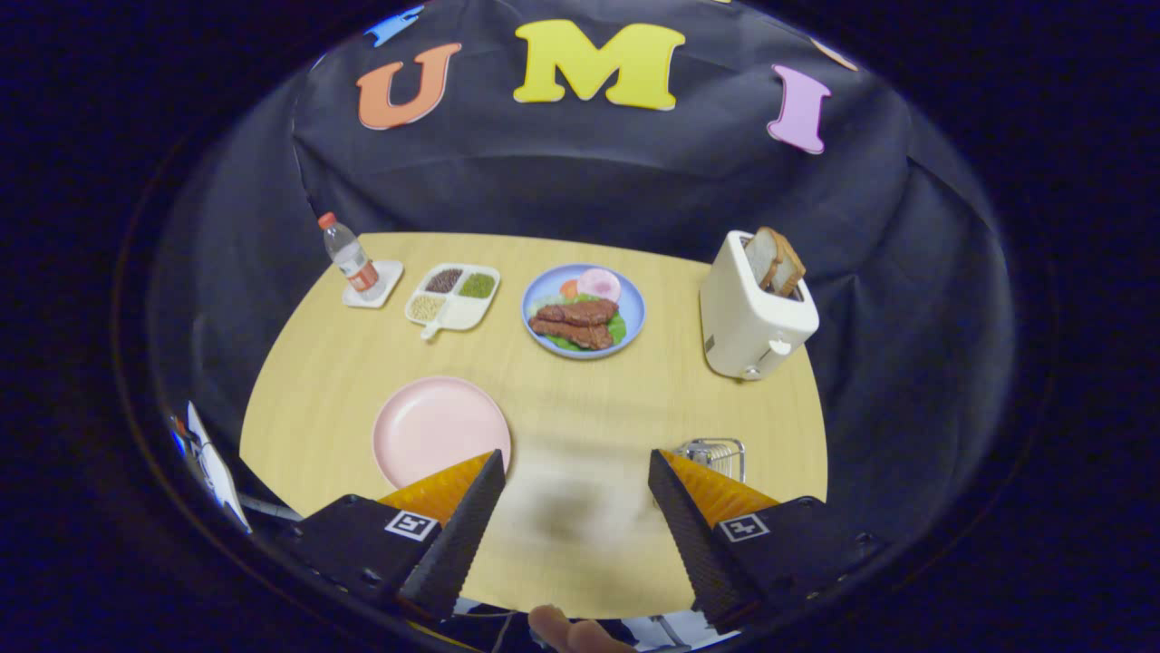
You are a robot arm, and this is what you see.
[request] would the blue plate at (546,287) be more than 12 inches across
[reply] No
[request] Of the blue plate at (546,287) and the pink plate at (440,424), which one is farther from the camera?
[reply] The blue plate
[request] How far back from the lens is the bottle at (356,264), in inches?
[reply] 15.7 inches
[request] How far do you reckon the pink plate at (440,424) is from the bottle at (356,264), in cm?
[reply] 37.2 centimetres
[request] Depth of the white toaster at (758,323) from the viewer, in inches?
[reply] 12.8 inches
